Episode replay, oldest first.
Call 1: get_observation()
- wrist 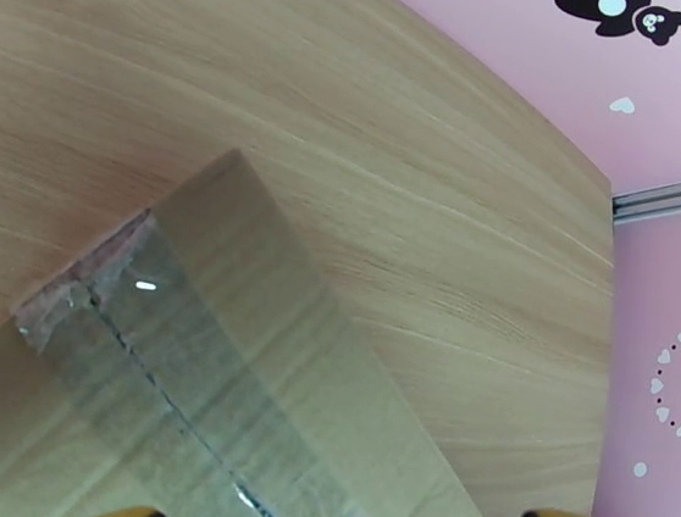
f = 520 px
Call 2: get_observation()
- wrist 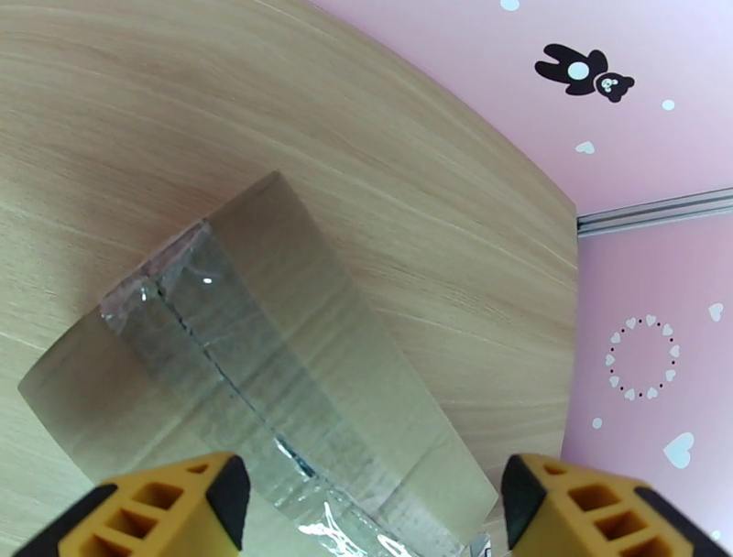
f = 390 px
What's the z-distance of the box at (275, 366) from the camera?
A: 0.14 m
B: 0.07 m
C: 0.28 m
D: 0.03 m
A: 0.14 m

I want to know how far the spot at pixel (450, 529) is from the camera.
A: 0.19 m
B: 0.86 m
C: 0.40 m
A: 0.19 m

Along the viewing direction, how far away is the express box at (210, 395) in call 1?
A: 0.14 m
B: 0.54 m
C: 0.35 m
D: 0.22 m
A: 0.14 m

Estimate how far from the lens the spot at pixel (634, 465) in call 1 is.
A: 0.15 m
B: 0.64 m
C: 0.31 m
B: 0.64 m

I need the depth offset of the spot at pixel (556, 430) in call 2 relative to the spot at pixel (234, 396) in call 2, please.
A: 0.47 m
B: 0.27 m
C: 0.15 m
A: 0.47 m

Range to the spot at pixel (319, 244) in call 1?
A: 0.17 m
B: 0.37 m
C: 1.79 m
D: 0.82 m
B: 0.37 m

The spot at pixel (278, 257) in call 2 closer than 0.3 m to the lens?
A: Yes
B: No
A: Yes

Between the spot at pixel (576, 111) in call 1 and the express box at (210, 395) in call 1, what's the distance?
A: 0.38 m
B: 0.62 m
B: 0.62 m

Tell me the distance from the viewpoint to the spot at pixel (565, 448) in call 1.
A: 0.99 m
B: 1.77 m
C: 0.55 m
C: 0.55 m

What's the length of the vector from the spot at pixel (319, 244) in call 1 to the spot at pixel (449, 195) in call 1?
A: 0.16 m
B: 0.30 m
A: 0.16 m

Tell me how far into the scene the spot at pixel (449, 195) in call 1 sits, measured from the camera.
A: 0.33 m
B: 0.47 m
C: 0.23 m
B: 0.47 m

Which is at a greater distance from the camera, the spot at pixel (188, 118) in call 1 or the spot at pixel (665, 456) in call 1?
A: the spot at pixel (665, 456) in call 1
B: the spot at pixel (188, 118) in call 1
A: the spot at pixel (665, 456) in call 1

